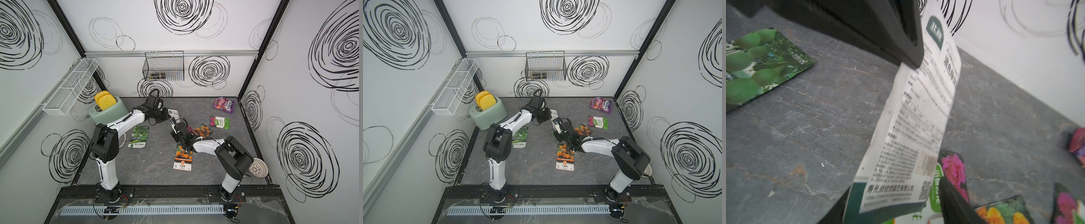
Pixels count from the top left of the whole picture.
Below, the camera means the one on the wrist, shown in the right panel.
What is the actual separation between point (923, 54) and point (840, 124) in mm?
155

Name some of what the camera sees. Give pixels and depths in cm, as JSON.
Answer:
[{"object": "white-backed seed packet", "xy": [922, 120], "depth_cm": 10.6}]

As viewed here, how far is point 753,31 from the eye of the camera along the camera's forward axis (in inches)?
8.91

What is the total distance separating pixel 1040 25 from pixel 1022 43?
0.041 metres

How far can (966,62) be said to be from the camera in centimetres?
34.1

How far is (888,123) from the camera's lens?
79mm

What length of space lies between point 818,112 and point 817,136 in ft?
0.113

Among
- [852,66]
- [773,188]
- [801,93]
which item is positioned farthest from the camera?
[852,66]

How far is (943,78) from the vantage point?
12.7 cm

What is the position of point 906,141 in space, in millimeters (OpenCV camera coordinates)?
(4, 21, 94)

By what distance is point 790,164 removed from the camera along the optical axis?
0.153 metres

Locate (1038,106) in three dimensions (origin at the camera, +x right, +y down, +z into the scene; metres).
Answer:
(0.361, -0.012, 0.329)

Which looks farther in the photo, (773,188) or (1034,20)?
(1034,20)

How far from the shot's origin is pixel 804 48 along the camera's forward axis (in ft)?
0.778

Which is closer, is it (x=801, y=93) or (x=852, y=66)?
(x=801, y=93)

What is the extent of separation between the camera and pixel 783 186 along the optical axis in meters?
0.143

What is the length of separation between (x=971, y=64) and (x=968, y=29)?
0.351 ft

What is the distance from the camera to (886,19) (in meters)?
0.053
